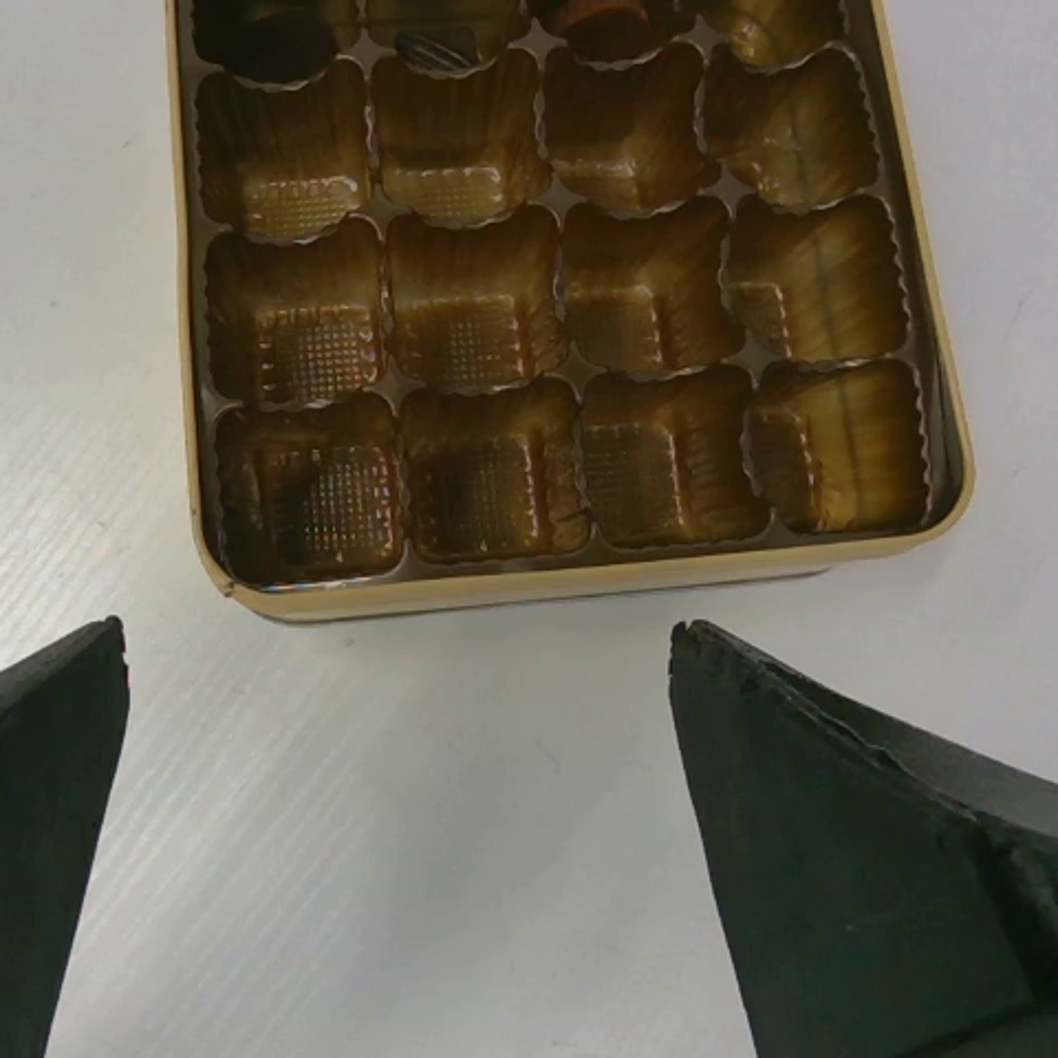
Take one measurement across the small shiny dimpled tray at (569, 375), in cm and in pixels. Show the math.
Physical size ≈ 18.2 cm
Opposite edges: (183, 312), (934, 278)
Apparent size = √((934 − 183)² + (312 − 278)²) = 752 px
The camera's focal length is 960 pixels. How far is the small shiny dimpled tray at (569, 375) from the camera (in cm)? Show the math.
Depth = focal length × physical size / apparent size = 960 × 18.2 / 752 = 23.2 cm
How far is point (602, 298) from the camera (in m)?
0.277
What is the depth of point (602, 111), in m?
0.263
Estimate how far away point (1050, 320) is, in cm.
29.2
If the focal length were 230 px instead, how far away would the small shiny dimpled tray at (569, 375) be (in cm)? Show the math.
Depth = focal length × physical size / apparent size = 230 × 18.2 / 752 = 5.6 cm
